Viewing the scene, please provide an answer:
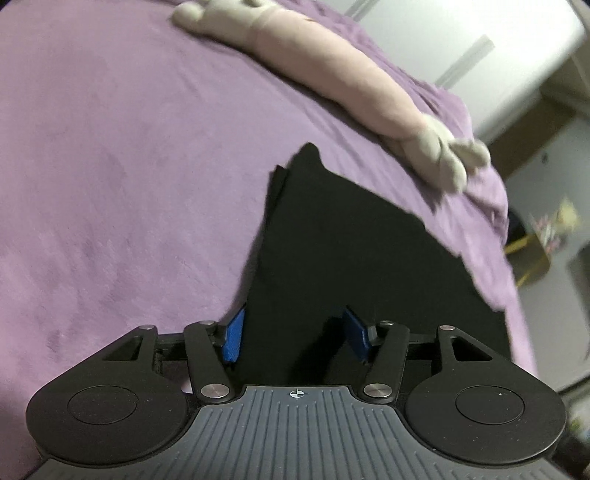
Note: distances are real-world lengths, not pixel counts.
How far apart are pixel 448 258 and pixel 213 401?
36.7 cm

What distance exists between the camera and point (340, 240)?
0.737 ft

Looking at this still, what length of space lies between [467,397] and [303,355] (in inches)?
4.18

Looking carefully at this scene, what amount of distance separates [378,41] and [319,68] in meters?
1.619

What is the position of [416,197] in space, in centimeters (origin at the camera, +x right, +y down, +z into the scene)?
(21.4, -8.4, 45.1)

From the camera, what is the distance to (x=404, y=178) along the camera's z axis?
0.468 meters

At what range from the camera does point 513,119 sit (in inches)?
102.65

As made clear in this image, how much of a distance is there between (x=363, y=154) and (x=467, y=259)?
286 millimetres

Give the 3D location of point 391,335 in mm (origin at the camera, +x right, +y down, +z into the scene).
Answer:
(35, 33, 93)

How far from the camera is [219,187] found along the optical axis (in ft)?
0.663

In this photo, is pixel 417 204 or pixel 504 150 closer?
pixel 417 204

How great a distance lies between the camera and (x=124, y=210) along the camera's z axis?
144 millimetres

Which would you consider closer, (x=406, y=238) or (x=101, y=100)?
(x=101, y=100)

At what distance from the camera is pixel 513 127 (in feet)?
8.409

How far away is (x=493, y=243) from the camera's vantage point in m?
0.722

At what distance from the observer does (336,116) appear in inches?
17.83

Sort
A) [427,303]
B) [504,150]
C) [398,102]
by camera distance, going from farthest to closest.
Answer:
[504,150]
[398,102]
[427,303]

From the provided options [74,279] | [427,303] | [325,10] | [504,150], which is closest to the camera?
[74,279]

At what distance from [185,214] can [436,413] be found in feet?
0.560

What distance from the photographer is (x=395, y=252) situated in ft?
0.878

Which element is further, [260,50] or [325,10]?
[325,10]

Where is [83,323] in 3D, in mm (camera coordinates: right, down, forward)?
(-101, 37, 99)

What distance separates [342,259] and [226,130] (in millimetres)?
164
